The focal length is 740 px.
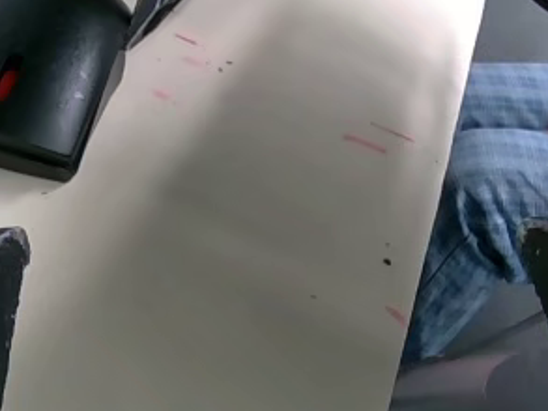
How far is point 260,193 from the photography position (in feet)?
0.93

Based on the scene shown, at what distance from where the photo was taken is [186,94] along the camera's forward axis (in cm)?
31.8

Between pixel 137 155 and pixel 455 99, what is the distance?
0.618ft

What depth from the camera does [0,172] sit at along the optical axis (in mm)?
247

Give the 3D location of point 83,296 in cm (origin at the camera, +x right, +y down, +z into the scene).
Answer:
(-5.6, 2.7, 21.8)

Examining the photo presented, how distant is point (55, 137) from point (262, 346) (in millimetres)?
96

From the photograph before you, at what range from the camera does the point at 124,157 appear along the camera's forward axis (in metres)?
0.27

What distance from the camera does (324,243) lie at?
0.890ft

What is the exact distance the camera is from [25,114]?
238 mm

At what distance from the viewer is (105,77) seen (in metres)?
0.27

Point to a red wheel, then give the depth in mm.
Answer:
(2,83), 242 mm

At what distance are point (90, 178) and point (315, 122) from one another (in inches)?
4.51

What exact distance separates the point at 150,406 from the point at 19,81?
0.12 metres

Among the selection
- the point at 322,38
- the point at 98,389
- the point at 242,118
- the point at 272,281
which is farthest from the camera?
the point at 322,38

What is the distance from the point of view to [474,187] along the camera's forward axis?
0.85m

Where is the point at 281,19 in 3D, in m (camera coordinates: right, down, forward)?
(0.005, -0.104, 0.402)

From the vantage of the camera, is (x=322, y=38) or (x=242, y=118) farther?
(x=322, y=38)

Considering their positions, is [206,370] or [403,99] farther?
[403,99]
